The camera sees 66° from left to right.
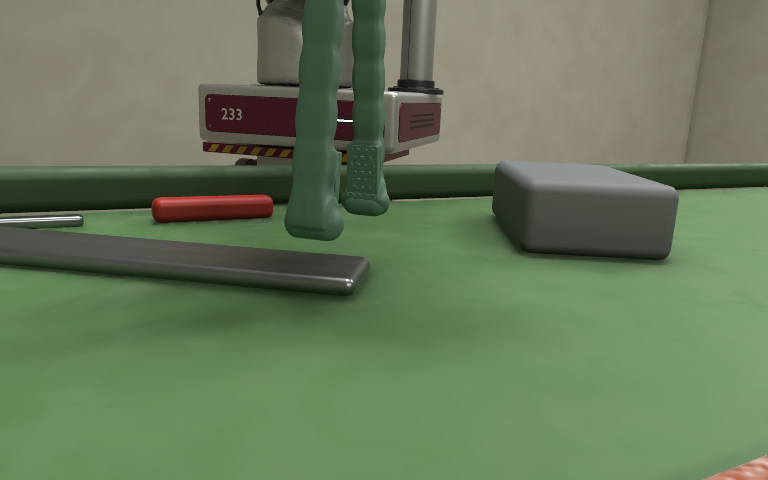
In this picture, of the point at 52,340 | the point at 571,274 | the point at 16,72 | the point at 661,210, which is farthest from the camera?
the point at 16,72

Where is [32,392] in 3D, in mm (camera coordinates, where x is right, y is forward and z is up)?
(-109, 185, -47)

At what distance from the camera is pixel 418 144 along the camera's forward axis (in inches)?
35.03

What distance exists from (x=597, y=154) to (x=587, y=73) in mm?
708

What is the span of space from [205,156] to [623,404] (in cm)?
371.3

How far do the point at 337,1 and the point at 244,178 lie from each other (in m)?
0.282

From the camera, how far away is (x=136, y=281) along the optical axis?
29.9cm

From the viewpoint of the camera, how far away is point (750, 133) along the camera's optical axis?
16.972 ft

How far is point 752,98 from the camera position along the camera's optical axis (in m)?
5.139

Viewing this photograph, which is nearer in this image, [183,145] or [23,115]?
[23,115]

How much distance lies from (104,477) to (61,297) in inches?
5.93

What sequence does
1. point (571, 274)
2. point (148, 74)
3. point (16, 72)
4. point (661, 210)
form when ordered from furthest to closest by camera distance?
point (148, 74), point (16, 72), point (661, 210), point (571, 274)

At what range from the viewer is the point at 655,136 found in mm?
5489

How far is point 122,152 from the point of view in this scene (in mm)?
3449

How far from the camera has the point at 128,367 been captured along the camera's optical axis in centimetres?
20.5

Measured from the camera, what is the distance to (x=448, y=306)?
0.284m

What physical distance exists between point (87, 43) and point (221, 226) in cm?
336.3

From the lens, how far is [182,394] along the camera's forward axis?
188 millimetres

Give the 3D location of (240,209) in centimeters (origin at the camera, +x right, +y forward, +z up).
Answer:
(-11.0, 45.5, 2.3)

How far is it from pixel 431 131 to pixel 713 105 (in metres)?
5.481

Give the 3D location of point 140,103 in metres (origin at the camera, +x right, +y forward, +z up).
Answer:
(-1.406, 3.437, 0.788)

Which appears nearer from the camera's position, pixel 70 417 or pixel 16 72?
pixel 70 417
